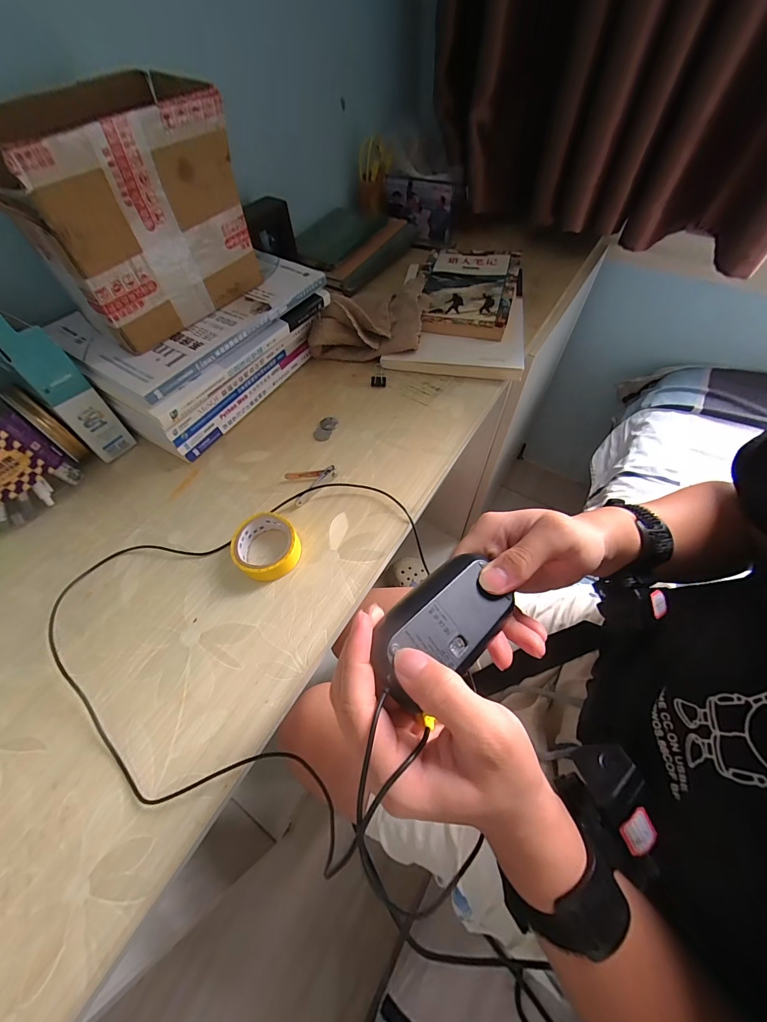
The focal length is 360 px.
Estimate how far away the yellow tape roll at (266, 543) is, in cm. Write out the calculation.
Endpoints: (230, 547), (301, 547)
Actual span ≈ 6.8 cm
Apparent span = 301 - 230 = 71 px
Distance from the camera = focal length × actual span / apparent span = 360 × 6.8 / 71 = 34.5 cm
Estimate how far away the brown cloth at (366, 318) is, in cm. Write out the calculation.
Endpoints: (308, 337), (422, 311)
Actual span ≈ 16.7 cm
Apparent span = √((422 - 308)² + (337 - 311)²) = 117 px
Distance from the camera = focal length × actual span / apparent span = 360 × 16.7 / 117 = 51.4 cm
